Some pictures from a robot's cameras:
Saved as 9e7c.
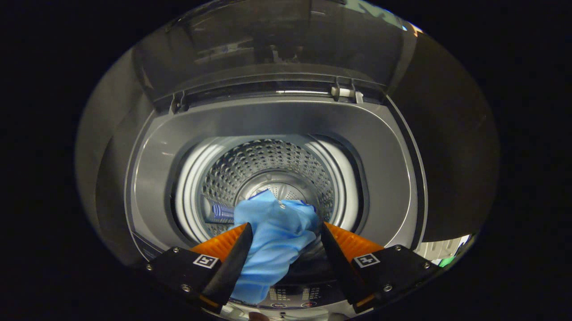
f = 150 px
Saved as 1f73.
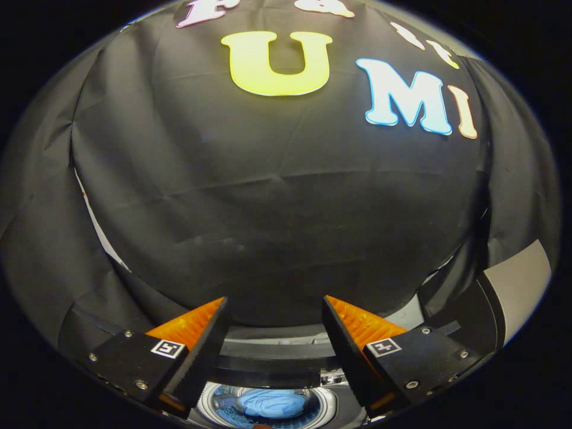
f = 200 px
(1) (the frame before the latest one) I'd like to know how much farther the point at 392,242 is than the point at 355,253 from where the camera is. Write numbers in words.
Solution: two centimetres
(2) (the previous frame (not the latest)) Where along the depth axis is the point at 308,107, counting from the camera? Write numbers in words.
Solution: fifteen centimetres
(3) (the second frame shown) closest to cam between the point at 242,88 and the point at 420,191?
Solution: the point at 242,88
